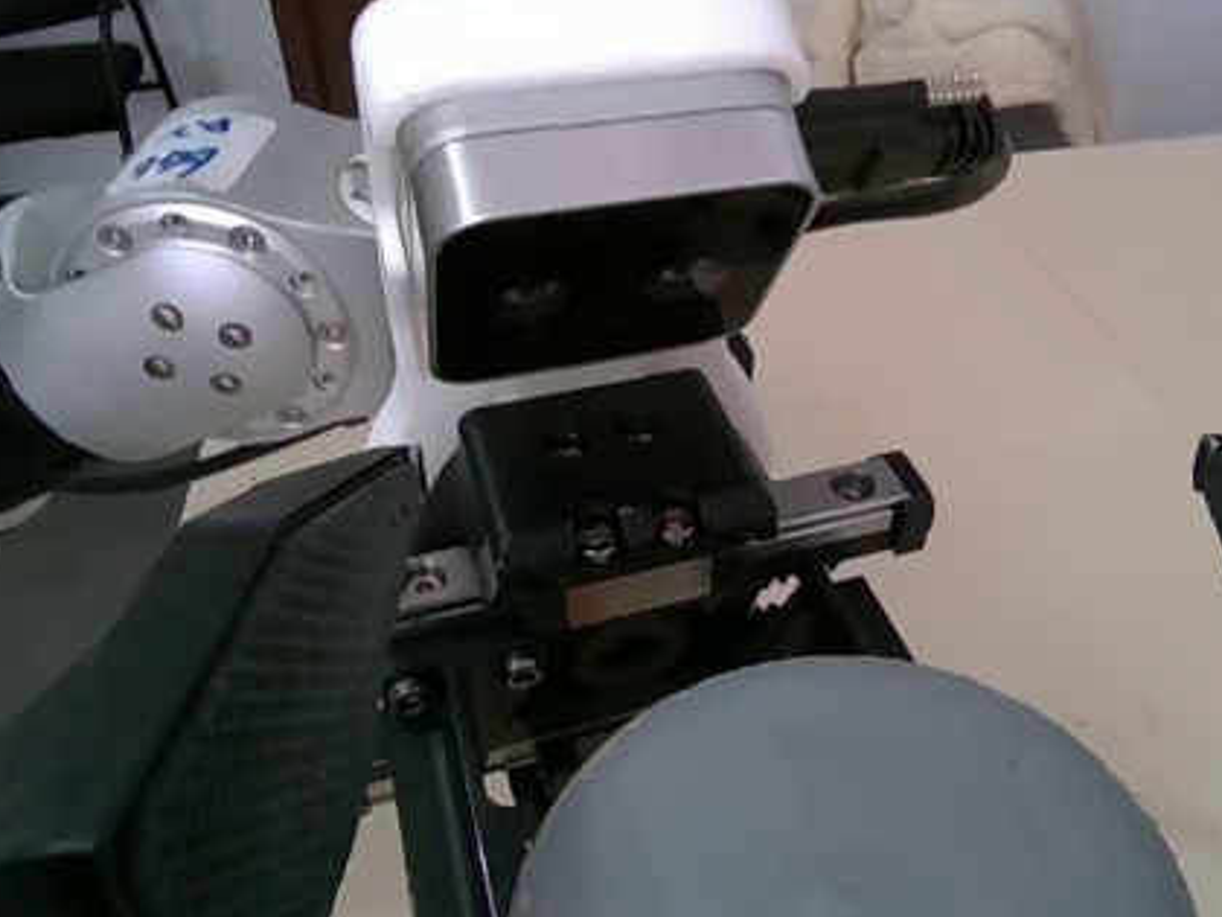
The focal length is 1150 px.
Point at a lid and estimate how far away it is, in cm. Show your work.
Position in the image: (848, 883)
Edge pixels: (525, 871), (1179, 871)
Apparent size = 1179 - 525 = 654 px
True size ≈ 5.0 cm
Depth = focal length × true size / apparent size = 1150 × 5.0 / 654 = 8.8 cm
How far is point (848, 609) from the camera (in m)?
0.15
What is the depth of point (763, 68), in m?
0.12
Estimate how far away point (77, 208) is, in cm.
21.5
